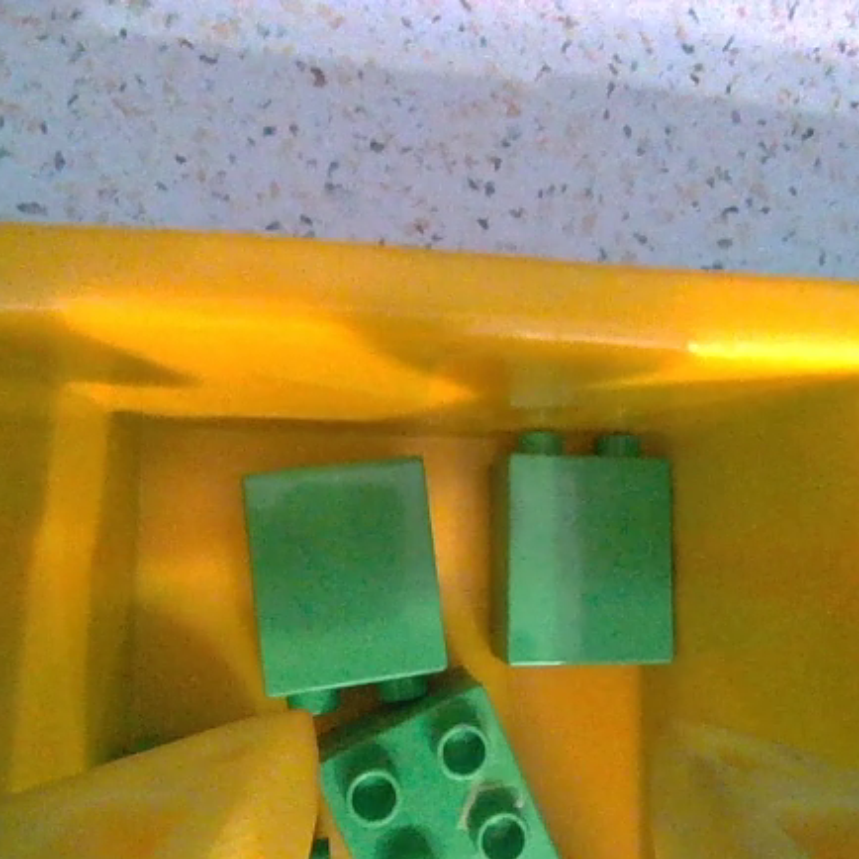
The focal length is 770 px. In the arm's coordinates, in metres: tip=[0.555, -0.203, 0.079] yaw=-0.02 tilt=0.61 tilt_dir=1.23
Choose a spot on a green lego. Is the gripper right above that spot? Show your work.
Green lego: pixel (452, 822)
Going straight down, the gripper lands at: (434, 701)
Error right in the image ≈ 0.002 m
Error up in the image ≈ -0.020 m
Image right, in the arm's axes = (cos(yaw), sin(yaw)) = (cos(-0.02), sin(-0.02)) = (1.000, -0.020)
Image up, in the arm's axes = (-sin(yaw), cos(yaw)) = (0.020, 1.000)
Move = error right × image right + error up × image up = 0.002 × (1.000, -0.020) + (-0.020) × (0.020, 1.000) = (0.002, -0.020) m
New position = tip + move = (0.555, -0.203) + (0.002, -0.020) = (0.557, -0.223) m
Length of the move = √(0.002² + (-0.020)²) = 0.02010 m
Lined up (within 0.02 m)? 0.02010 ≥ 0.02, so no
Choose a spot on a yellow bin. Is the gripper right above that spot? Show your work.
Yellow bin: pixel (16, 396)
Going straight down, the gripper lands at: (434, 701)
Error right in the image ≈ -0.055 m
Error up in the image ≈ 0.043 m
Image right, in the arm's axes = (cos(yaw), sin(yaw)) = (cos(-0.02), sin(-0.02)) = (1.000, -0.020)
Image up, in the arm's axes = (-sin(yaw), cos(yaw)) = (0.020, 1.000)
Move = error right × image right + error up × image up = -0.055 × (1.000, -0.020) + 0.043 × (0.020, 1.000) = (-0.054, 0.044) m
New position = tip + move = (0.555, -0.203) + (-0.054, 0.044) = (0.501, -0.159) m
Length of the move = √((-0.054)² + 0.044²) = 0.070 m
Lined up (within 0.02 m)? 0.070 ≥ 0.02, so no
